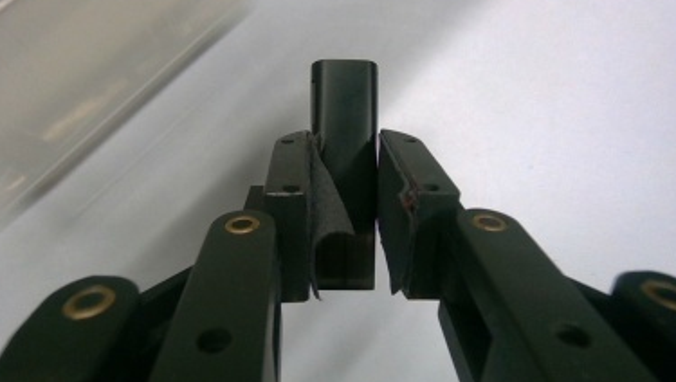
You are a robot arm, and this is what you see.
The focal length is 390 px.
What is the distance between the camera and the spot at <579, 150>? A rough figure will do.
17 cm.
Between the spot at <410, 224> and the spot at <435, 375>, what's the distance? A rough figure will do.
9 cm.
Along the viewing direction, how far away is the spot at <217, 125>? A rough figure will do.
15 cm.
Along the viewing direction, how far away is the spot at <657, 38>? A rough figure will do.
19 cm.
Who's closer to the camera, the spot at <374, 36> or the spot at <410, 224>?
The spot at <410, 224>.
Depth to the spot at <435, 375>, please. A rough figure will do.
14 cm.
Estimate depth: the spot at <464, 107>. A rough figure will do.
17 cm.
